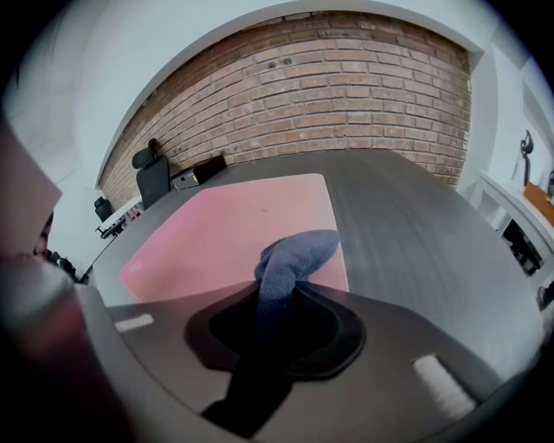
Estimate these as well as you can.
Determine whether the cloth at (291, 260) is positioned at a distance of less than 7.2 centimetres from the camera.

No

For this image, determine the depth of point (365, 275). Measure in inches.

4.8 inches

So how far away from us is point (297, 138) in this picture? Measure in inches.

22.8 inches

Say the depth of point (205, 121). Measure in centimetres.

59.6 centimetres

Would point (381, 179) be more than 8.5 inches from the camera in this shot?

Yes

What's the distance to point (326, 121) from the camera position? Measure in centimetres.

50.0 centimetres

